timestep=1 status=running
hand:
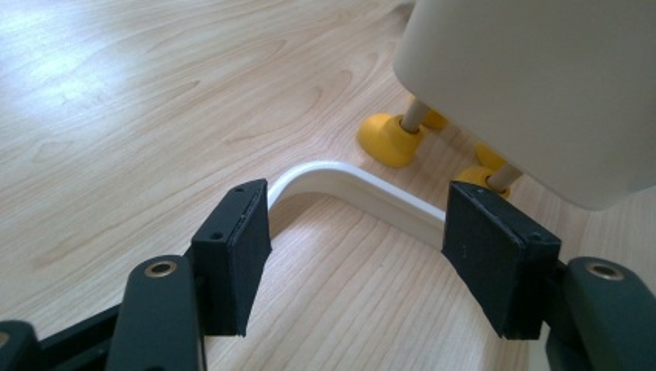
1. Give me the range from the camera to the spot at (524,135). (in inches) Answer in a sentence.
Along the camera's viewing axis, the spot at (524,135) is 6.2 inches out.
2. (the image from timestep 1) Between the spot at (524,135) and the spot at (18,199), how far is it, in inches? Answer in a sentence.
The spot at (524,135) lies at a distance from the spot at (18,199) of about 9.9 inches.
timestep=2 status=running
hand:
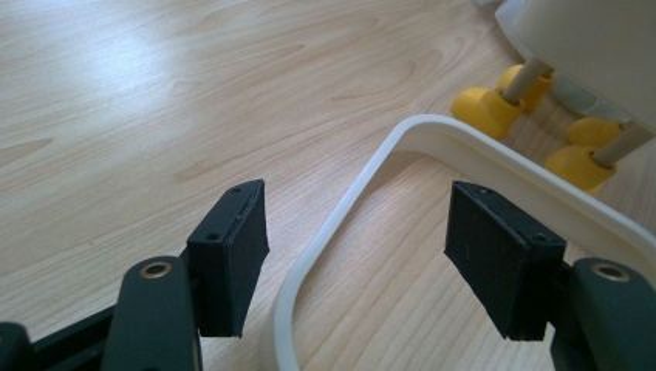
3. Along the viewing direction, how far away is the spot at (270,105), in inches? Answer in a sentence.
By my estimate, the spot at (270,105) is 8.4 inches from the camera.
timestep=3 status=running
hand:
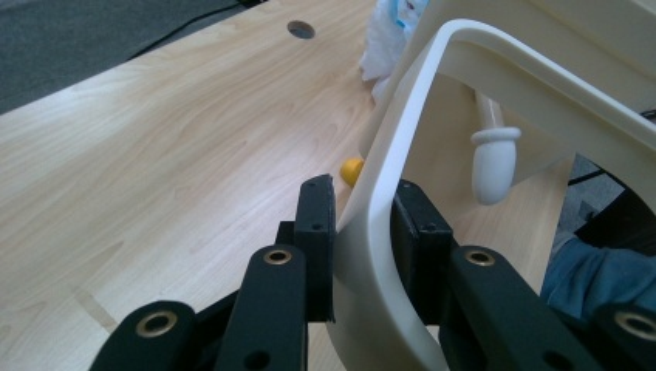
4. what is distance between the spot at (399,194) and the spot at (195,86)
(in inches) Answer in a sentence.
The vector from the spot at (399,194) to the spot at (195,86) has a length of 16.6 inches.
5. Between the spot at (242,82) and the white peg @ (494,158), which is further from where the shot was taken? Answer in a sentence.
Checking the white peg @ (494,158) against the spot at (242,82), the farther from the camera turns out to be the spot at (242,82).
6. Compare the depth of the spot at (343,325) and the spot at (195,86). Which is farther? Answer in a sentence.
Measured from the camera, the farther of the spot at (343,325) and the spot at (195,86) is the spot at (195,86).
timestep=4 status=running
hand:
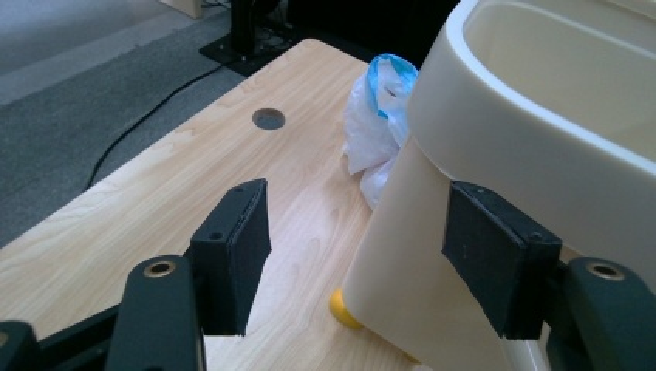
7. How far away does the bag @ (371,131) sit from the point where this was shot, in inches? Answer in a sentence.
The camera depth at the bag @ (371,131) is 16.0 inches.
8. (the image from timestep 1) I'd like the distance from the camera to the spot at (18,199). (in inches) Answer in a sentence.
The estimated depth of the spot at (18,199) from the camera is 6.6 inches.
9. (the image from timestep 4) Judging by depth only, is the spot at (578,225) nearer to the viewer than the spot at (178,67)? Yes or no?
yes
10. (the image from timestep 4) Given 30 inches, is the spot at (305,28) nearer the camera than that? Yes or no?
no
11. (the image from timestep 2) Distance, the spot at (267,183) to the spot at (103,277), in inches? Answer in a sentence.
The segment joining the spot at (267,183) and the spot at (103,277) has a length of 3.3 inches.
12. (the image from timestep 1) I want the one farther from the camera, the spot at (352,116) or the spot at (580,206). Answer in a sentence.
Of the spot at (352,116) and the spot at (580,206), the one with the larger depth is the spot at (352,116).
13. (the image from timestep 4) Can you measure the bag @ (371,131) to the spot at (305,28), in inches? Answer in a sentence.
Taking depth into account, the bag @ (371,131) and the spot at (305,28) are 55.7 inches apart.
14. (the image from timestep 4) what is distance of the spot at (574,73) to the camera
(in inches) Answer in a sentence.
By my estimate, the spot at (574,73) is 8.5 inches from the camera.
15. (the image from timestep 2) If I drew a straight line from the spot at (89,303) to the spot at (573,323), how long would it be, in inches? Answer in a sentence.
The spot at (89,303) and the spot at (573,323) sit about 6.1 inches from each other.
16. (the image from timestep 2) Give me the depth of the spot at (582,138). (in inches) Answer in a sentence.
The spot at (582,138) has a depth from the camera of 10.3 inches.
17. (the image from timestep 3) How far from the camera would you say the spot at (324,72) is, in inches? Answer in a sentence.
The spot at (324,72) lies at roughly 20.9 inches from the camera.
